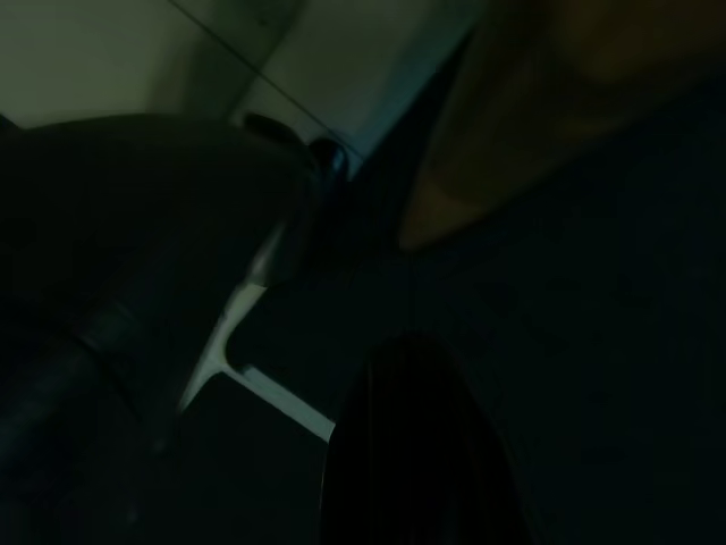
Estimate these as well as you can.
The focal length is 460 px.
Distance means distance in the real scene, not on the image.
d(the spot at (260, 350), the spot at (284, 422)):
9 centimeters.
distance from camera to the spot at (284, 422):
55 centimeters.
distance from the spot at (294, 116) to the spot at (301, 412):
36 centimeters.
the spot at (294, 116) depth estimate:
56 centimeters.
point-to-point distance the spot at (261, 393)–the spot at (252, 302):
11 centimeters.
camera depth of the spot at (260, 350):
55 centimeters.
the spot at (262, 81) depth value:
55 centimeters.
